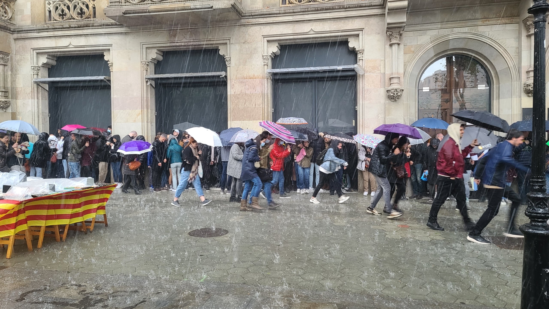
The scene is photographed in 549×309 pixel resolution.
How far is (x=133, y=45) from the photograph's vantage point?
14.9 meters

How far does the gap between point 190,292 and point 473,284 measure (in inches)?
129

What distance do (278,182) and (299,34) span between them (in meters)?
5.72

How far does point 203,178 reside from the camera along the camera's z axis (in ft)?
43.4

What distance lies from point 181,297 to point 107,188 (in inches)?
149

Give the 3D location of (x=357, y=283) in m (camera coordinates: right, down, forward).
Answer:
(0.99, 1.53, 4.47)

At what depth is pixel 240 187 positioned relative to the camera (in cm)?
1047

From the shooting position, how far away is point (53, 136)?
1409cm

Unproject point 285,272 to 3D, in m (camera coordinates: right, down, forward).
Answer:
(0.14, 1.51, 4.86)

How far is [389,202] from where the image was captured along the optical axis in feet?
27.1

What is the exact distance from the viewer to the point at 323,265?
510 cm

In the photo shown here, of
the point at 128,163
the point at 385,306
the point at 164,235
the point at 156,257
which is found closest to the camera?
the point at 385,306

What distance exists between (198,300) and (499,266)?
398 cm

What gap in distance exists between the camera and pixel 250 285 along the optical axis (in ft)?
14.5

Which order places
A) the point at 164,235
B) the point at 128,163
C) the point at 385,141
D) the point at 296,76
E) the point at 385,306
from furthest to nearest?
the point at 296,76
the point at 128,163
the point at 385,141
the point at 164,235
the point at 385,306

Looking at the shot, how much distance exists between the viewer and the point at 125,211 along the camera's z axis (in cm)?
900

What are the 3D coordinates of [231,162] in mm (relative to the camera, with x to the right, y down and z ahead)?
(-1184, 217, 10344)

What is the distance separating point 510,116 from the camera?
12414 millimetres

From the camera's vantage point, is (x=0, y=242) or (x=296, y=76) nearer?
(x=0, y=242)

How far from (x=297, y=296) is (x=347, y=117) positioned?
10.8 meters

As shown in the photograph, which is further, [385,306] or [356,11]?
[356,11]

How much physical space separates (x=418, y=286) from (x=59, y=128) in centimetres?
1681

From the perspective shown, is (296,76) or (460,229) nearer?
(460,229)
